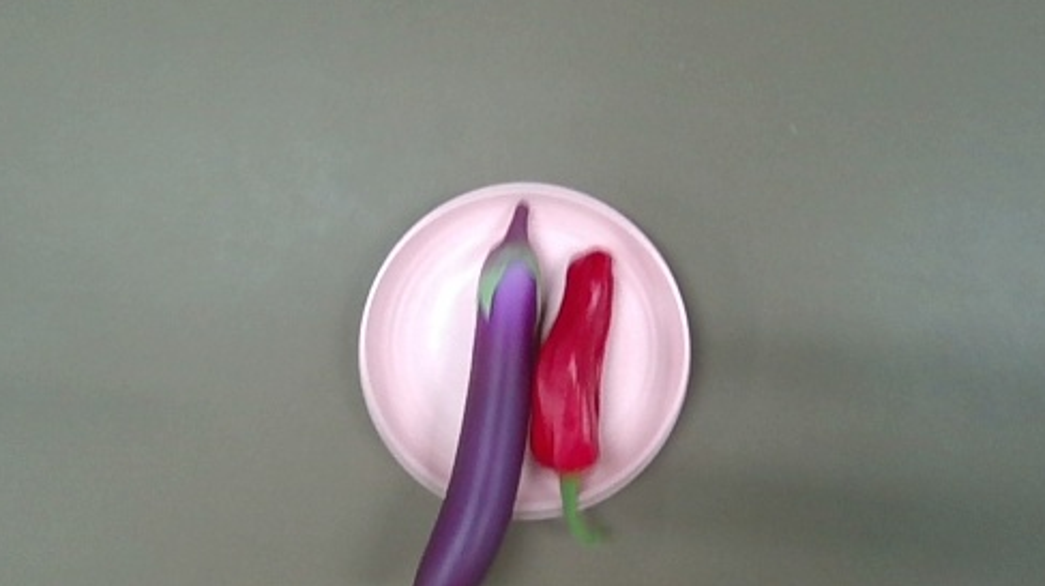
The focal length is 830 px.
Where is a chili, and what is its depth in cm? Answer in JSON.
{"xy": [571, 374], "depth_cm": 47.8}
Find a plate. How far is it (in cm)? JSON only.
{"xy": [421, 331], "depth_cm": 52.0}
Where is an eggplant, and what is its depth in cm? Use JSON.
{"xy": [490, 428], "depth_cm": 47.1}
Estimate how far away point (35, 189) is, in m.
0.55
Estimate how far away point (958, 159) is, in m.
0.48
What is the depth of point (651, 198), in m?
0.50
